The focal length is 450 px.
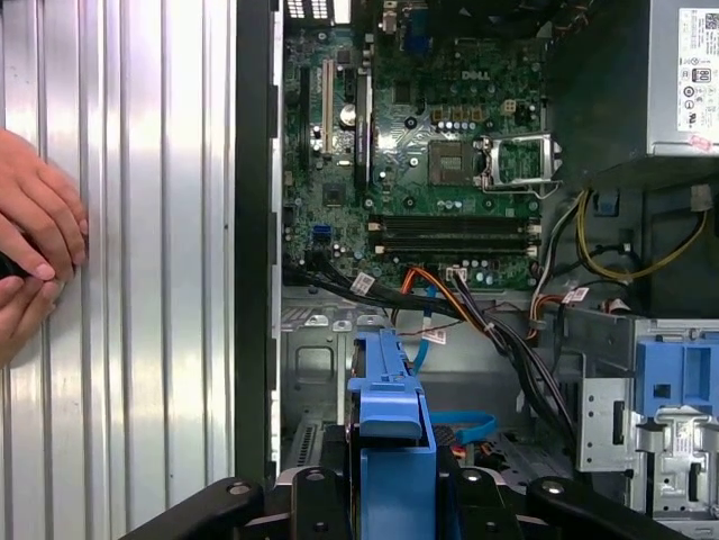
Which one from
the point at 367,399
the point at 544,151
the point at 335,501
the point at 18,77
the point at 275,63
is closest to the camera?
the point at 335,501

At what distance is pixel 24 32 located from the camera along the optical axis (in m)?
0.428

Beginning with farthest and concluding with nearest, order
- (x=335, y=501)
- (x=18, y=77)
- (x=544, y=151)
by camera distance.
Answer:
(x=18, y=77)
(x=544, y=151)
(x=335, y=501)

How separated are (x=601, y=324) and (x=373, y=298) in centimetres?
16.8

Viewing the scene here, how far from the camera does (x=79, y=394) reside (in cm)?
43.7

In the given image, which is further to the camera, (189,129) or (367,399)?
(189,129)

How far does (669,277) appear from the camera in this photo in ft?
1.261

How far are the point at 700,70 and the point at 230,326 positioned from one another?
1.385ft

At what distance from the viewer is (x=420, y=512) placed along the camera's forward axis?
0.410 feet

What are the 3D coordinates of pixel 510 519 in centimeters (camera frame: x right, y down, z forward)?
(3.3, 5.2, 9.3)

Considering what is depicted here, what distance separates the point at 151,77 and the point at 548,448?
51.8 centimetres

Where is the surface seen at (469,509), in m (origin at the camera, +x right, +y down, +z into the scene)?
(0.025, 0.052, 0.098)

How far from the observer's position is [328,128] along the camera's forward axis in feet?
1.339

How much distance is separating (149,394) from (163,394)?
13 millimetres

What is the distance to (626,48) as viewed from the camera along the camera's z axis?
304 millimetres

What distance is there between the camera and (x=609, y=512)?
99 mm

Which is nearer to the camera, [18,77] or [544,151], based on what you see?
[544,151]

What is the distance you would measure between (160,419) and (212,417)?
5.2 centimetres

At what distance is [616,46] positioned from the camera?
1.037 feet

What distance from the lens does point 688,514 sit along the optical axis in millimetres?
287

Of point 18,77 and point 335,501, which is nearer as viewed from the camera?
point 335,501

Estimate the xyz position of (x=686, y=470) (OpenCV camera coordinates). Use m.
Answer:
(0.213, 0.126, 0.285)

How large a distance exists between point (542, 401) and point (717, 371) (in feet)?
0.348
